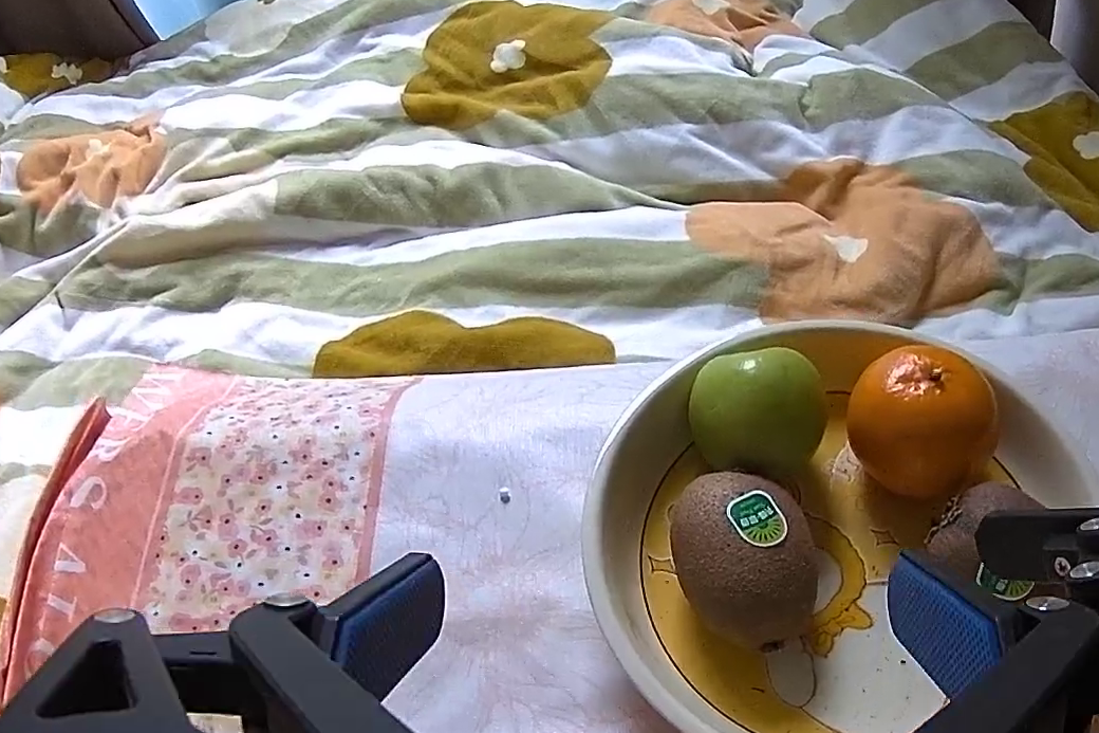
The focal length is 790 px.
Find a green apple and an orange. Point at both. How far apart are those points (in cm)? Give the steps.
Green apple: pixel (757, 406), depth: about 29.2 cm
Orange: pixel (920, 410), depth: about 28.4 cm
Difference in the image plane: about 6.1 cm
Depth difference = 29.2 - 28.4 = 0.8 cm
Total distance = sqrt(difference in the image plane^2 + depth difference^2) = sqrt(6.1^2 + 0.8^2) = 6.2 cm
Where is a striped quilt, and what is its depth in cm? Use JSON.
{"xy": [551, 172], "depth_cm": 77.0}
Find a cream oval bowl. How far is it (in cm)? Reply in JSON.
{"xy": [821, 707], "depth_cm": 25.5}
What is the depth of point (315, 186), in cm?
74.9
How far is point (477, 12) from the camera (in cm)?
93.1
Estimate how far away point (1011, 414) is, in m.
0.313
